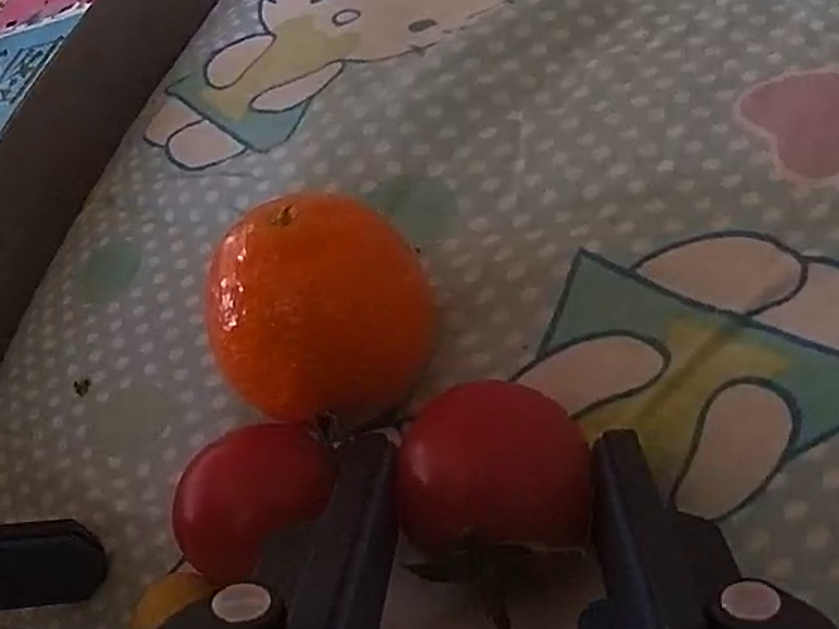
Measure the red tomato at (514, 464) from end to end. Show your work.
Physical size ~ 2.8 cm
Edge pixels: (397, 468), (590, 462)
Size in the image = sqrt((590 - 397)**2 + (468 - 462)**2) = 193 px
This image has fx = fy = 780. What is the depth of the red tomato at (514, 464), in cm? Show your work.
Distance = focal length * physical size / size in the image = 780 * 2.8 / 193 = 11.3 cm
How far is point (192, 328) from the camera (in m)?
0.16
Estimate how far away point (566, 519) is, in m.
0.10
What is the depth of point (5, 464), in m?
0.16
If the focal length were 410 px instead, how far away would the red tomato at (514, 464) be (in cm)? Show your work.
Distance = focal length * physical size / size in the image = 410 * 2.8 / 193 = 5.9 cm
